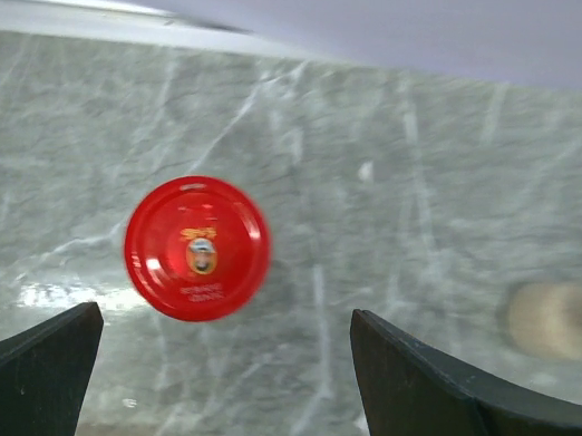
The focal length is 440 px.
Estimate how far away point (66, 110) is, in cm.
32.4
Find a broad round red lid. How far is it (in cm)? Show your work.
Pixel: (195, 250)
Edges: (146, 197), (248, 299)
Apparent size = √((248 - 146)² + (299 - 197)²) = 144 px
Physical size ≈ 6.4 cm
Depth = focal length · physical size / apparent size = 440 · 6.4 / 144 = 19.6 cm
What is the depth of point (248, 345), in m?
0.327
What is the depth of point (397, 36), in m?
0.338
